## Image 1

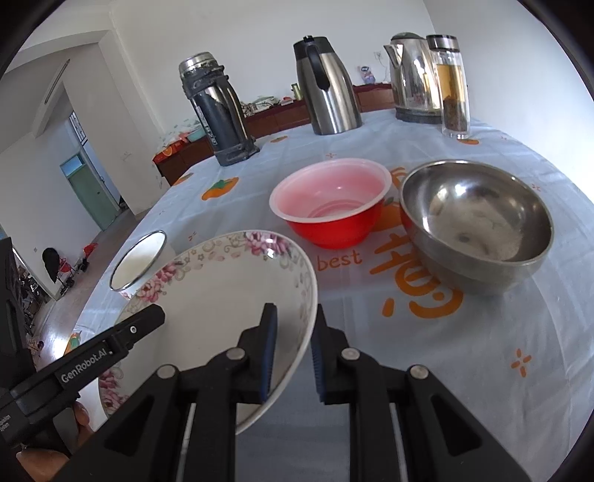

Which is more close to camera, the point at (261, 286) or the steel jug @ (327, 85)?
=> It looks like the point at (261, 286) is nearer.
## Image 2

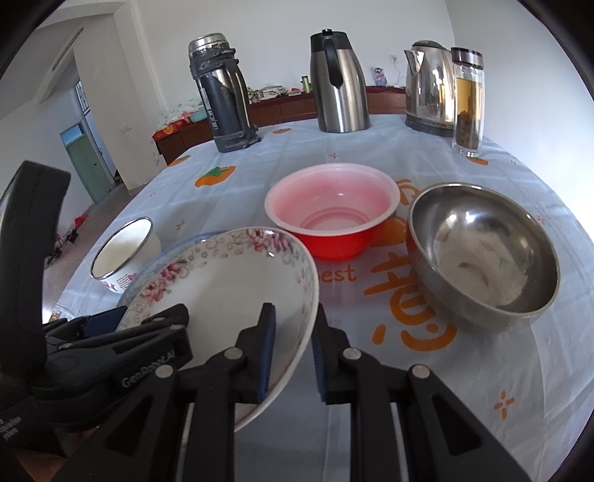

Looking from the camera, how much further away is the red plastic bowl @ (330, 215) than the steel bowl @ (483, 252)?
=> Roughly 8.5 cm farther from the camera.
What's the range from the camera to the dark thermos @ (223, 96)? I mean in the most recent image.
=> 42.7 cm, roughly.
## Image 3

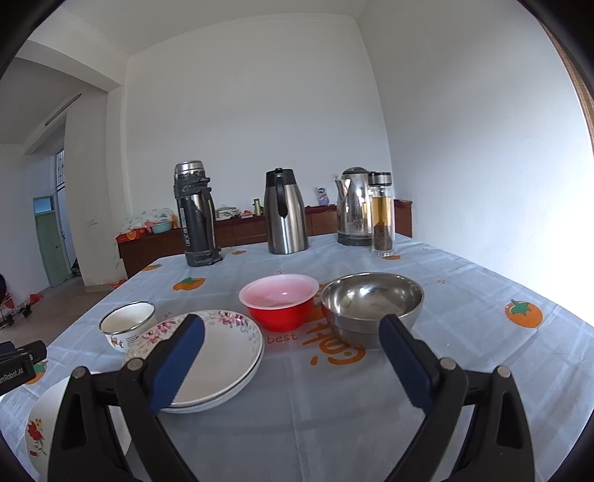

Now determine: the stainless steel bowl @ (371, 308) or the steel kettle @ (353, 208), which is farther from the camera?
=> My answer is the steel kettle.
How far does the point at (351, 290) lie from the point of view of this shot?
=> It's about 30.1 cm away.
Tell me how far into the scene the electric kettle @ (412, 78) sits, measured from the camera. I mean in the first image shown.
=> About 36.3 cm from the camera.
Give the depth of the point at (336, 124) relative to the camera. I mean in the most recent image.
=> I'd estimate 246.3 cm.
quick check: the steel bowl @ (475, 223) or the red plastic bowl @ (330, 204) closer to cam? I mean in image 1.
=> It looks like the steel bowl is nearer.
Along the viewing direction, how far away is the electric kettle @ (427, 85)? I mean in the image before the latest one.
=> Estimated at 34.5 cm.
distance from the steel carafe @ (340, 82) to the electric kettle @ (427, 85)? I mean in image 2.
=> I get 22.1 cm.
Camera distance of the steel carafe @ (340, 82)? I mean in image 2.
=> About 35.7 cm.
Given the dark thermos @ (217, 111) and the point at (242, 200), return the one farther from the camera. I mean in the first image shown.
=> The dark thermos @ (217, 111) is more distant.
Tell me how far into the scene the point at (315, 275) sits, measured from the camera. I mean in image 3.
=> Looks like 49.3 cm.
